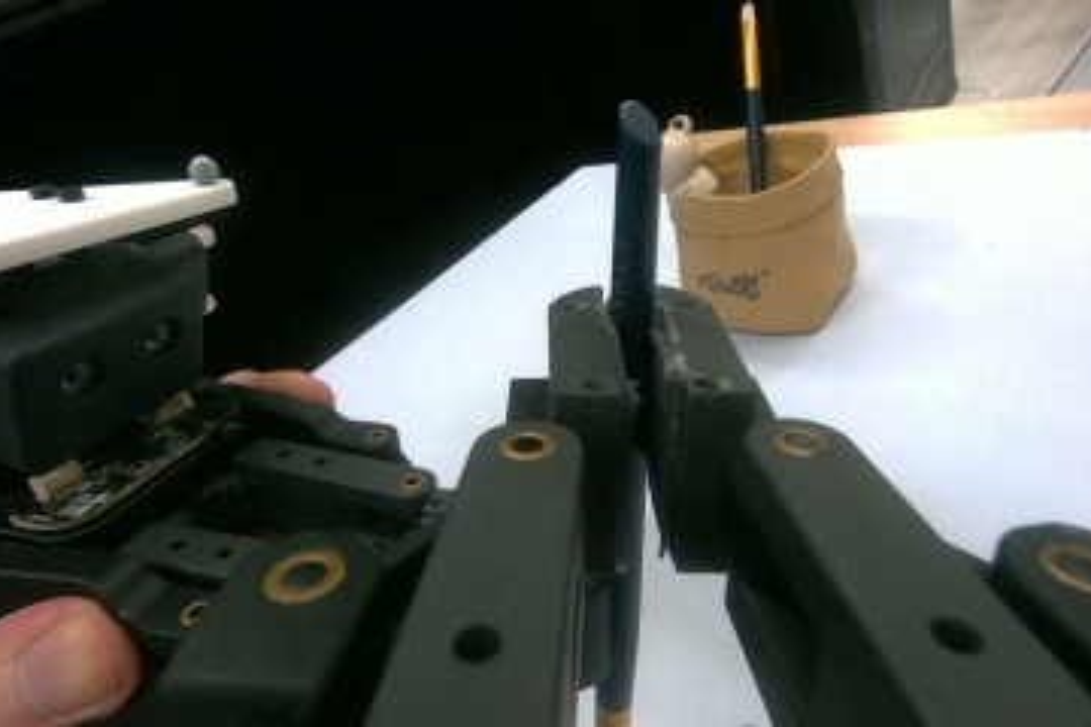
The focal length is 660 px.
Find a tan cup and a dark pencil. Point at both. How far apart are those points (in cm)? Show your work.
Tan cup: at (765, 243), depth: about 28.7 cm
Dark pencil: at (756, 174), depth: about 31.5 cm
Gap in the image plane: about 3.9 cm
Depth gap = 31.5 - 28.7 = 2.8 cm
Distance = sqrt(gap in the image plane^2 + depth gap^2) = sqrt(3.9^2 + 2.8^2) = 4.8 cm
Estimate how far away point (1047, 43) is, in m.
2.129
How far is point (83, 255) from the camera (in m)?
0.137
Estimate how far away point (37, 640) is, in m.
0.102
